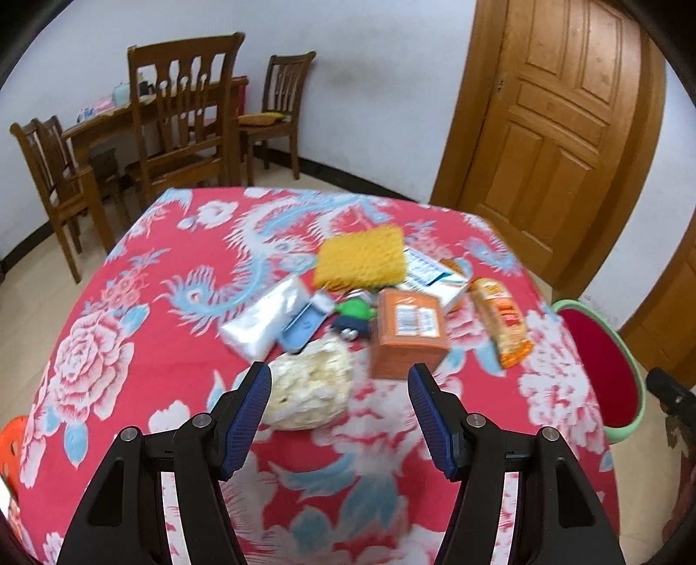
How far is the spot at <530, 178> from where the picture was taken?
108.9 centimeters
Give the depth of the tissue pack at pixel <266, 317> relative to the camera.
18.2 centimeters
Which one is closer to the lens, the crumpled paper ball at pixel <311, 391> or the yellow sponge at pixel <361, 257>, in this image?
The crumpled paper ball
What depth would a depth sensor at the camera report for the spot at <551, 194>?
103.9 centimeters
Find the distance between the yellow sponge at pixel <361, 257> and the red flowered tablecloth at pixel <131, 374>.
21.6 centimeters
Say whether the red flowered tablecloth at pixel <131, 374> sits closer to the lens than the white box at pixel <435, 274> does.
Yes
